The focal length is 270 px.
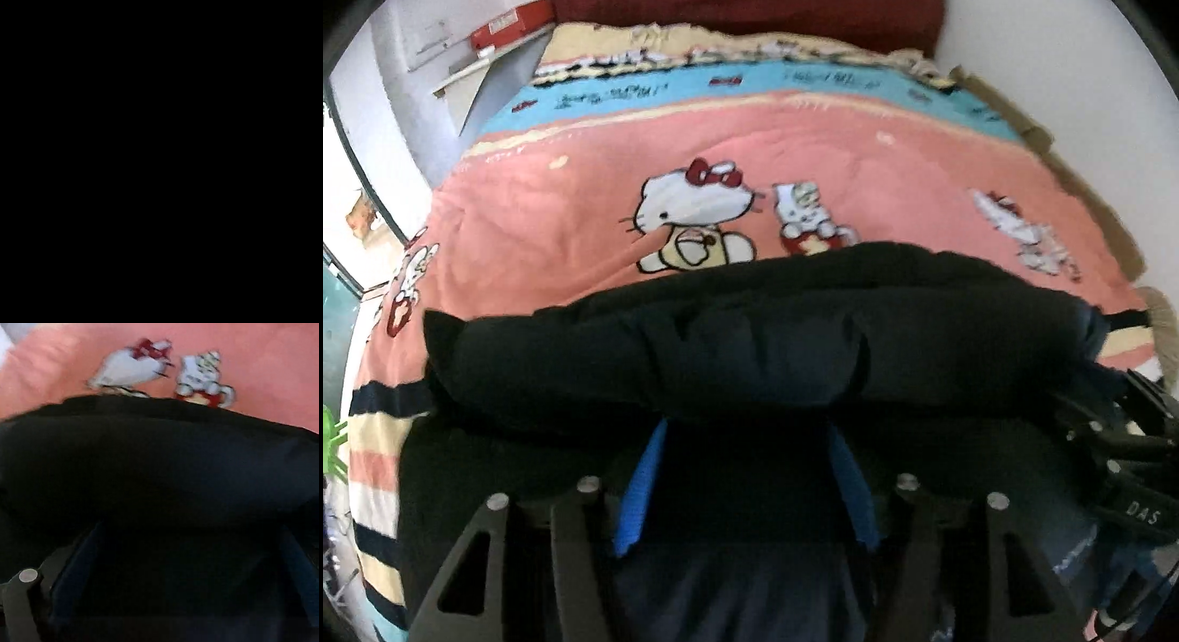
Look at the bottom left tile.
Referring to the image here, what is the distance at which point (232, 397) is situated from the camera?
333mm

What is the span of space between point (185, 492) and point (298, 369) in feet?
1.076

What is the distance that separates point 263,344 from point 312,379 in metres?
0.109

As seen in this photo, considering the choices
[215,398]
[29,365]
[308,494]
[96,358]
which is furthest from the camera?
[29,365]

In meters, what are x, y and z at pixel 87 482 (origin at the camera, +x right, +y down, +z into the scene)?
(-0.031, 0.001, 0.113)

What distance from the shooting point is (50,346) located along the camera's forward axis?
56.0 centimetres

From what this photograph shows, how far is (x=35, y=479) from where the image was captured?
11.7cm

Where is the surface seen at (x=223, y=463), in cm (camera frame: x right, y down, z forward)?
(2.5, -0.7, 10.3)

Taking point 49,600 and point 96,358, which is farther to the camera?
point 96,358

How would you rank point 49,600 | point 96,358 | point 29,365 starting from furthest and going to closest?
point 29,365
point 96,358
point 49,600

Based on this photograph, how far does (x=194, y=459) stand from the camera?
0.345 feet

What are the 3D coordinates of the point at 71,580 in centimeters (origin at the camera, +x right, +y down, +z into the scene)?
(-3.0, 3.3, 8.3)

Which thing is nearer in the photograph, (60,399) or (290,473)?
(290,473)

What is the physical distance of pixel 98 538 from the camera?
0.111 m

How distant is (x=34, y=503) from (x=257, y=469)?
10.1 centimetres

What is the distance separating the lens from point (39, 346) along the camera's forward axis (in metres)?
0.590

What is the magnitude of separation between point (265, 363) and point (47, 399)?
1.215 ft

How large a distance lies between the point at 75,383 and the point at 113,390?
0.308 feet

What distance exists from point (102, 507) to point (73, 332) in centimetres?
62.2

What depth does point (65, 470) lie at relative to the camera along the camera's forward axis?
11.4 centimetres

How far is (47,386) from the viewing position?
17.94 inches

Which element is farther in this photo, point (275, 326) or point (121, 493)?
point (275, 326)

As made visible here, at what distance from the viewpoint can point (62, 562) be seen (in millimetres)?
85
